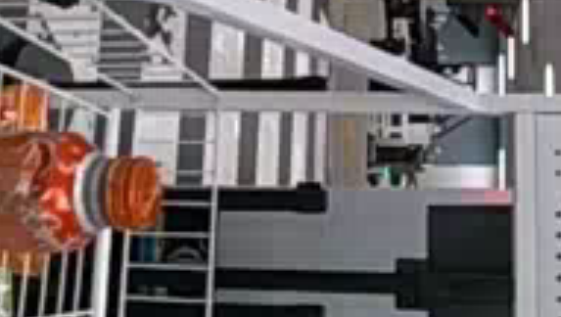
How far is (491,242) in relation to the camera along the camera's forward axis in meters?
1.39

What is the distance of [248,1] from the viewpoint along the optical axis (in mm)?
334

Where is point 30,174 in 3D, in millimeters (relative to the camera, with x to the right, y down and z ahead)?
(-120, 8, 317)

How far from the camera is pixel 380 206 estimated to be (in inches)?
83.99

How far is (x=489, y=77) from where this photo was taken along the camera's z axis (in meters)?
7.79

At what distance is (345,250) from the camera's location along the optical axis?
2.15 metres

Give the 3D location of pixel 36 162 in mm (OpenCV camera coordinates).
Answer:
(-118, 2, 320)

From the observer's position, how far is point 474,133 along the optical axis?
754.7 cm

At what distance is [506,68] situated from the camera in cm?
770.6

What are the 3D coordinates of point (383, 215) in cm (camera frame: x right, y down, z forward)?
(35.0, 19.3, 212.7)

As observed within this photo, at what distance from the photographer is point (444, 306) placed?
133.6 cm

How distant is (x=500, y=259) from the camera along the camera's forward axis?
136.7 centimetres
